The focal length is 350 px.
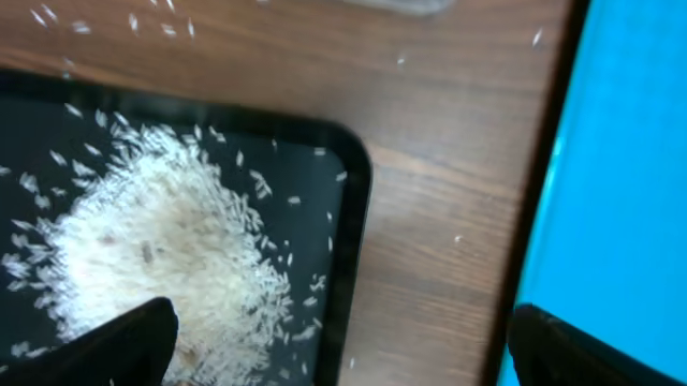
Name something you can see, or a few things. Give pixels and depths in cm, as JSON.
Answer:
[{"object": "large teal serving tray", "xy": [633, 161], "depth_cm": 21.0}]

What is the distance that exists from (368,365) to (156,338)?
0.15 meters

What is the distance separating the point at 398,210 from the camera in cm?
20.7

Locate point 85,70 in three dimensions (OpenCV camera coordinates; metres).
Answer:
(-0.146, -0.070, 0.194)

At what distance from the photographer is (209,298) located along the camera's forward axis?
19.7cm

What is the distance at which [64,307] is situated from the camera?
0.20 metres

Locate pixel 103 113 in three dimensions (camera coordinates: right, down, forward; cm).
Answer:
(-13.4, -4.5, 19.2)

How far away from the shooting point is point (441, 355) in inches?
8.31

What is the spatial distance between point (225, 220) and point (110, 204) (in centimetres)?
6.5

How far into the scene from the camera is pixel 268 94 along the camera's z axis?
0.20 metres

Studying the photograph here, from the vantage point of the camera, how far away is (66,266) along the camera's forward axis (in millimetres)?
194

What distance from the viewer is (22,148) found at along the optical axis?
19.1 centimetres

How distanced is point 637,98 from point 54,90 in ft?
1.11

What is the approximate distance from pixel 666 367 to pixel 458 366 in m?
0.13

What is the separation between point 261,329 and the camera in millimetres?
202

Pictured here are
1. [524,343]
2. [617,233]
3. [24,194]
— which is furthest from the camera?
[617,233]

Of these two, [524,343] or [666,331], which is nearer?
[524,343]

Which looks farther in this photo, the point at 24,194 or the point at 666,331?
the point at 666,331
